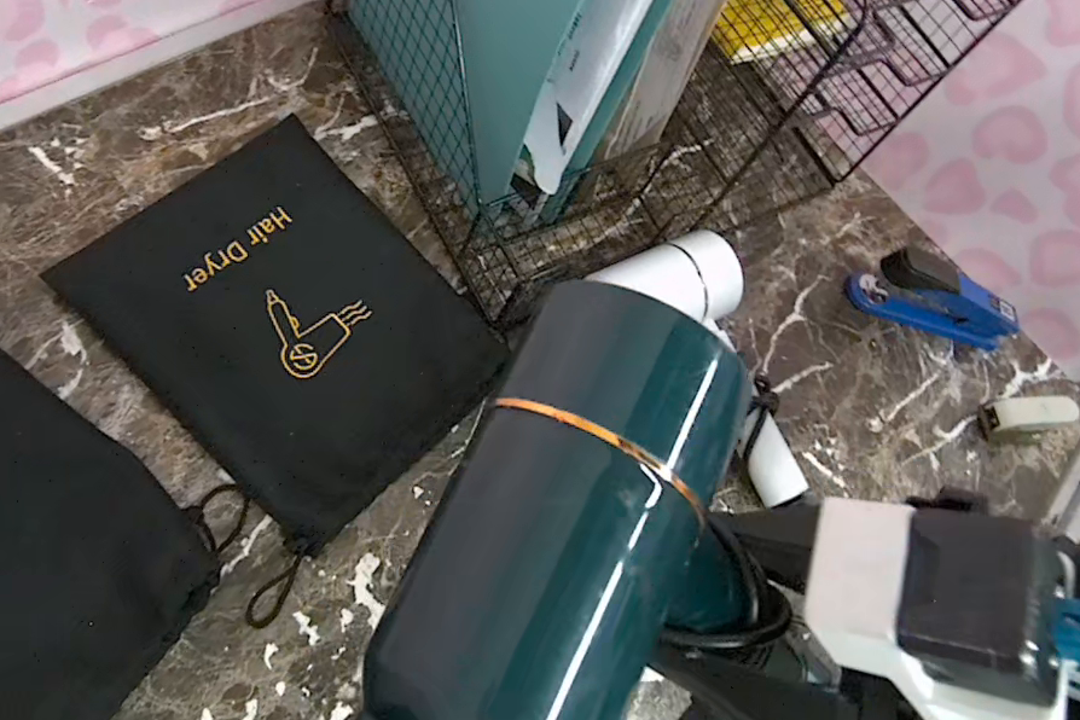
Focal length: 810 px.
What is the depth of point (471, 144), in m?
0.548
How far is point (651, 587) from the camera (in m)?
0.202
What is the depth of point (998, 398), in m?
0.717
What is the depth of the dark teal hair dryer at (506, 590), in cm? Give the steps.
Actual span ≈ 6.2 cm
Edges: (419, 545), (647, 663)
Span in the image = √((647 − 419)² + (663 − 545)²) = 257 px
Depth = focal length × actual span / span in the image = 810 × 6.2 / 257 = 19.5 cm
